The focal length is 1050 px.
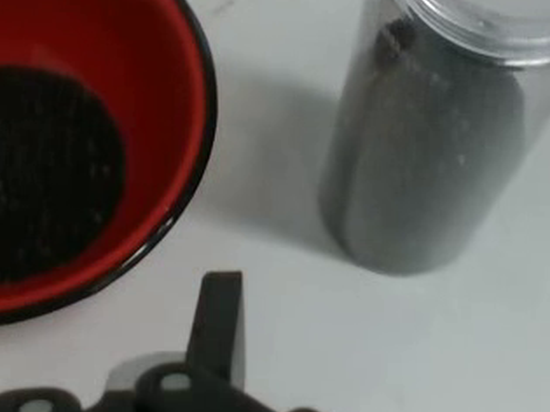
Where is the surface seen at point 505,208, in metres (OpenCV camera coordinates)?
(0.092, 0.001, 0.421)

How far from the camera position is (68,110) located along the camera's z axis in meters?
0.413

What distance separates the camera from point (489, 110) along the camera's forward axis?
0.934 feet

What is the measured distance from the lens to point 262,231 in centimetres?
41.2

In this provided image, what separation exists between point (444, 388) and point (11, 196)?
175mm

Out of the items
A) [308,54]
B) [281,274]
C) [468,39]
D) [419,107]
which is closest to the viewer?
[468,39]

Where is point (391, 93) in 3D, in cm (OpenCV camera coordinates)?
(3.3, -3.2, 29.6)

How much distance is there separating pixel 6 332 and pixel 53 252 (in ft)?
0.110

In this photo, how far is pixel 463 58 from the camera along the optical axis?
0.859ft

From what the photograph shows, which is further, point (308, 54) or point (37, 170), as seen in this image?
point (308, 54)

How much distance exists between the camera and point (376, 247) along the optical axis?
0.387 meters

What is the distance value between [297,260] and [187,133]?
7.7 centimetres

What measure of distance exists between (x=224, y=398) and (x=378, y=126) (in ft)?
0.628

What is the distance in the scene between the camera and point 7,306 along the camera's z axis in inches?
13.01

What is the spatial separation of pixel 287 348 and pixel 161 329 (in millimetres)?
47

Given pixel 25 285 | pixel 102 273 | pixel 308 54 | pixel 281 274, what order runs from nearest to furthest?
1. pixel 102 273
2. pixel 25 285
3. pixel 281 274
4. pixel 308 54

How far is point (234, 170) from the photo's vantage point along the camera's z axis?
42.1 centimetres

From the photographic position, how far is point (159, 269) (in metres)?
0.403

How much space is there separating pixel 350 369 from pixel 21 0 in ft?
0.617

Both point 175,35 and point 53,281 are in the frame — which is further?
point 175,35

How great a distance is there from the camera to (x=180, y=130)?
1.209 ft

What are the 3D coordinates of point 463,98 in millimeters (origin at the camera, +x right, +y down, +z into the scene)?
(50, -29, 280)

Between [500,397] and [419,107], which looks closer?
[419,107]
